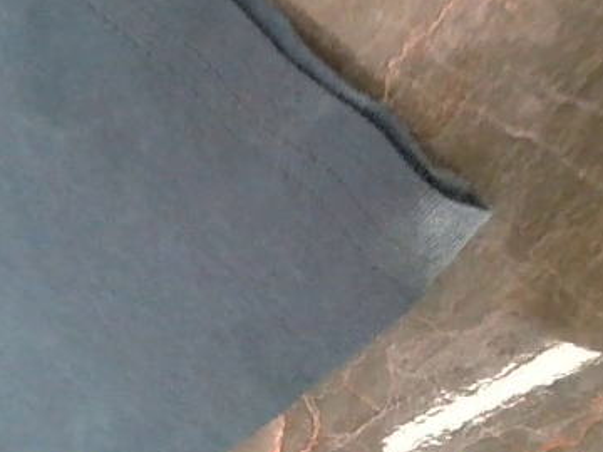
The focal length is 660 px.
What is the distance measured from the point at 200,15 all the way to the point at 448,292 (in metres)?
0.06

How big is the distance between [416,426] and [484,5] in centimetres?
7.7

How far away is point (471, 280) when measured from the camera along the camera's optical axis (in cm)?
11.0

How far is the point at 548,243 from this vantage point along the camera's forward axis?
0.10 meters

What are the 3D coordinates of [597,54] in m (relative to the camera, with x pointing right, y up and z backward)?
(0.040, 0.023, -0.090)

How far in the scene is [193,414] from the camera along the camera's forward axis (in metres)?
0.15

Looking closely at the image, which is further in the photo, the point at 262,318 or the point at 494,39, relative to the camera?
the point at 262,318

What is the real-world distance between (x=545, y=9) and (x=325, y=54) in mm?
33

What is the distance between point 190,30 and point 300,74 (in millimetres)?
22

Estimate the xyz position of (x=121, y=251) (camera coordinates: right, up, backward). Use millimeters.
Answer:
(-39, -6, -140)

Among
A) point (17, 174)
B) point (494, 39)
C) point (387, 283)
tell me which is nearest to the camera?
point (494, 39)

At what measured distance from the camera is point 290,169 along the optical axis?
0.378ft

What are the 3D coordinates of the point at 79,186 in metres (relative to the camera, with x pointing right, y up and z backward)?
(-0.047, 0.008, -0.138)

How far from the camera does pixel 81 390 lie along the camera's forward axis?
0.539 ft

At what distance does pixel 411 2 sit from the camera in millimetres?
97

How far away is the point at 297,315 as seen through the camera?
12.7 centimetres

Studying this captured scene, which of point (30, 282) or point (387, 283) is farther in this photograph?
point (30, 282)

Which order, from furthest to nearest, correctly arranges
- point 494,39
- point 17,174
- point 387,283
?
point 17,174 > point 387,283 > point 494,39

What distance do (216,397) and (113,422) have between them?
0.04 m

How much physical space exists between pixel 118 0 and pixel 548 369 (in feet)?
0.32

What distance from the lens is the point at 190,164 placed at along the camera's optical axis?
0.12 metres

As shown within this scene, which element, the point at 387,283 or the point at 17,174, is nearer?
the point at 387,283

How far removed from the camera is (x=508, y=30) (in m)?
0.09
